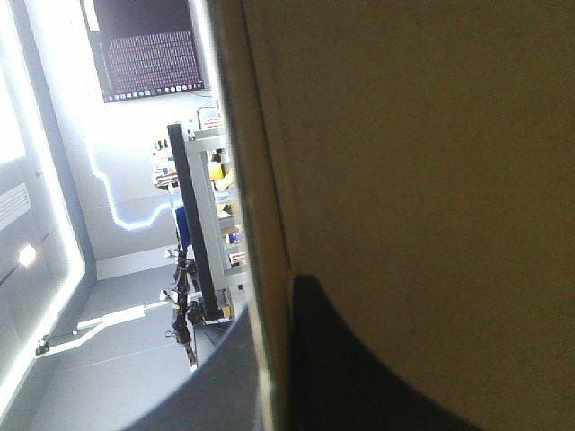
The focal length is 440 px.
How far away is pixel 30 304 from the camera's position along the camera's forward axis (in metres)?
3.284

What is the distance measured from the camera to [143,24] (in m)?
4.218

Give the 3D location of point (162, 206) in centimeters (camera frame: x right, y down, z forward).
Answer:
(-122.4, 12.8, 447.7)

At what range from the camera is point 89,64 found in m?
4.094

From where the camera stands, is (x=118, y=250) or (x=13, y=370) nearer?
(x=13, y=370)

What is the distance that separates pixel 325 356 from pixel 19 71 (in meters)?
4.330

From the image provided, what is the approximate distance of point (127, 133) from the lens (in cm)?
427.6

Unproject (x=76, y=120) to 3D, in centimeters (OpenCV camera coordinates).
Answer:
(-189.7, -66.7, 410.5)

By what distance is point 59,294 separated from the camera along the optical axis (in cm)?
371.6

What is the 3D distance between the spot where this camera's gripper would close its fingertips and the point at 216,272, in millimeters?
1671

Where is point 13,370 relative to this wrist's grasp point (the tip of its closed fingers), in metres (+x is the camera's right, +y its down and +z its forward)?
(-1.753, 1.120, 2.792)

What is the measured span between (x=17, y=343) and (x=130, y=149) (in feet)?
6.374

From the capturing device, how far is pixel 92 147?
4.181 meters

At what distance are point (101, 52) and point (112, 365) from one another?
2.733 meters

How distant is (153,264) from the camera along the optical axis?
4.423 m

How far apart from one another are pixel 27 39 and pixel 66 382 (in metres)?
2.790

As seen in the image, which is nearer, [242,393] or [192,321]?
[242,393]

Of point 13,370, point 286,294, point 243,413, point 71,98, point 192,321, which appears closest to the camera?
point 243,413

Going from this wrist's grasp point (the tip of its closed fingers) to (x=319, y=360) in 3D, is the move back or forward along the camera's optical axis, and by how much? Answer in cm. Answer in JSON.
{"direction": "back", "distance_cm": 4.2}

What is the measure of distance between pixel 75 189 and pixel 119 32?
1.513 metres

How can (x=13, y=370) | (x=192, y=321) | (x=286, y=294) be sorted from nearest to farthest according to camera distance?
(x=286, y=294) → (x=192, y=321) → (x=13, y=370)

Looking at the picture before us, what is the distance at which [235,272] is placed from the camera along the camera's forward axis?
180.6 cm

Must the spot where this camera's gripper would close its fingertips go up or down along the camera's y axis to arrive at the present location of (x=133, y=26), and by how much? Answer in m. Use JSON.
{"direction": "up", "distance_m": 1.596}

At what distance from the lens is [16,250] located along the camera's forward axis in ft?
10.823

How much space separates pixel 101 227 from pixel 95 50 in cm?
165.4

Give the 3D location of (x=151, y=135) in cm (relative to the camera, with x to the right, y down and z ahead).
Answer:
(-129.6, -57.2, 435.9)

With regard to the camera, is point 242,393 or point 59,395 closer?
point 242,393
